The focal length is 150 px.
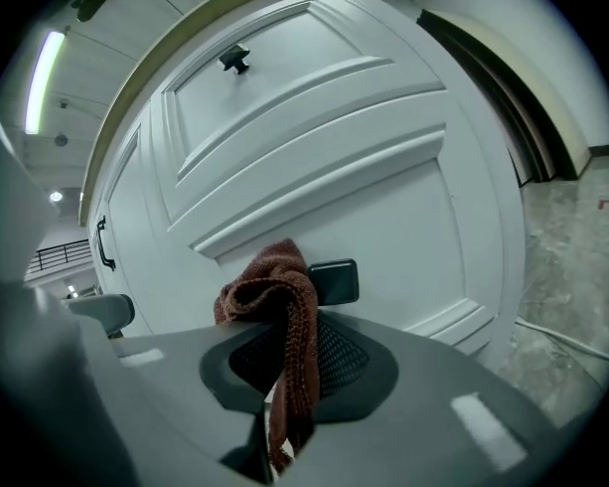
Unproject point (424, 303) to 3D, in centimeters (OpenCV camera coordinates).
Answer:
(10.0, 5.2, 10.1)

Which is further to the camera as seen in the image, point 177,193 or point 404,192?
point 177,193

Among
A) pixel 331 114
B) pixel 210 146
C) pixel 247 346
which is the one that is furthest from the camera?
pixel 210 146

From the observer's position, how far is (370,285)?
0.107 metres

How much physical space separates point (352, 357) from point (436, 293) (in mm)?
94

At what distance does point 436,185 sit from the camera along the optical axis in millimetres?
82

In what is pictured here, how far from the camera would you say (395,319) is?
10.9 cm

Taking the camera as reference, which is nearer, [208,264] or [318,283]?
[318,283]

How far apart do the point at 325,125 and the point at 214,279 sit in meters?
0.156

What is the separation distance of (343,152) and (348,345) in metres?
0.114

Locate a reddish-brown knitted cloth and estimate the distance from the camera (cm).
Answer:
[279, 286], 9.2 cm

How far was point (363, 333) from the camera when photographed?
7.1 centimetres

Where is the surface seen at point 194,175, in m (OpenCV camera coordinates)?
(-0.103, -0.062, 0.113)

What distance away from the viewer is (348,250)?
104 millimetres

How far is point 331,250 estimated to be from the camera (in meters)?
0.106

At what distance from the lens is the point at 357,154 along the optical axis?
8.5 cm

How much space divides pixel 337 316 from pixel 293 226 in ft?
0.235

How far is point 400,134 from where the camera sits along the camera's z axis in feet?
0.250
